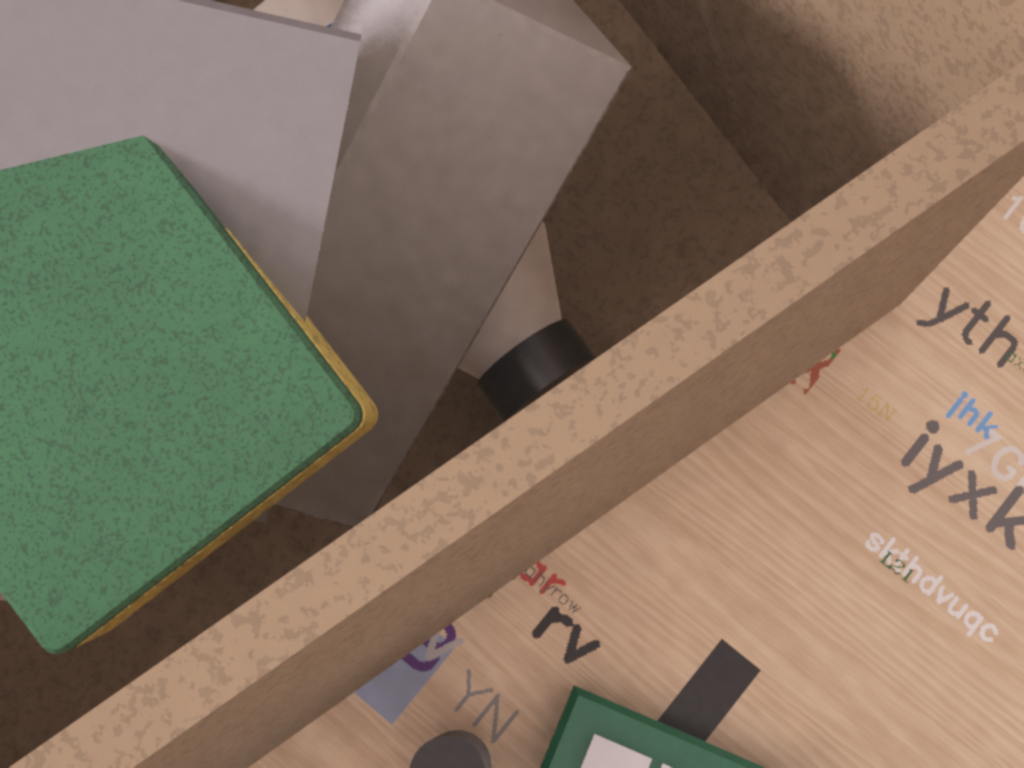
What's nearer the camera in this picture, the surface at (354,254) or the surface at (130,607)? -> The surface at (130,607) is closer to the camera.
Depth to the surface at (503,149), please. Report lengths in inches. -> That's 12.8 inches.
Find which of the surface at (439,151) and the surface at (212,74) lies farther from the camera. -> The surface at (439,151) lies farther out.
Give the 3D distance separating the surface at (130,607) and the surface at (503,149). Report lengths in inches. -> It's about 4.8 inches.
What's the distance from my viewpoint to the surface at (992,51), in inches? -> 11.2 inches, roughly.
Quick one: depth of the surface at (466,124), in inches? -> About 12.6 inches.
How long would a straight line from the surface at (212,74) to the surface at (354,254) be, in inches? -> That's roughly 2.6 inches.
